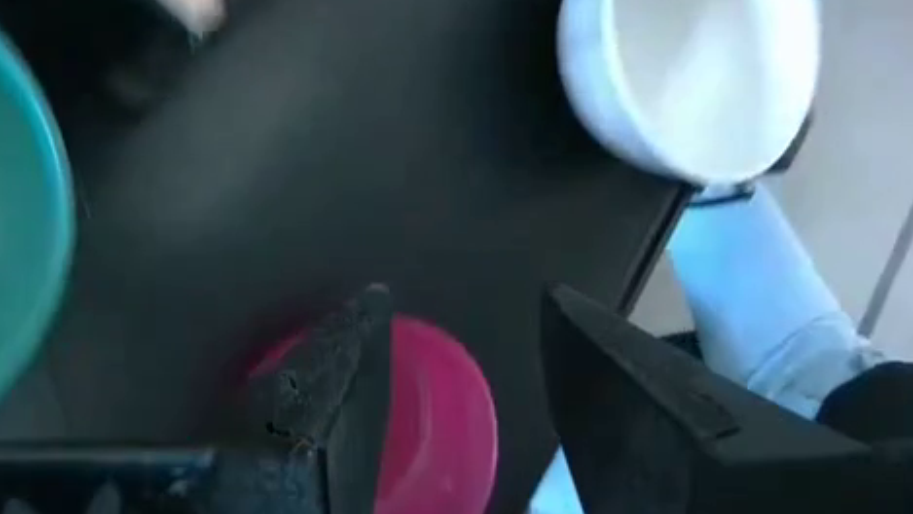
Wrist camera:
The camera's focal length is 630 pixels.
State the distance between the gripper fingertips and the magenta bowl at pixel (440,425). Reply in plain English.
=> About 0.203 m.
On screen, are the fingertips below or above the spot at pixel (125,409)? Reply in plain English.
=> The fingertips appear above the spot at pixel (125,409) in the photo.
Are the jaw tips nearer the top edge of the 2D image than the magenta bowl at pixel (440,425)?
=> Yes.
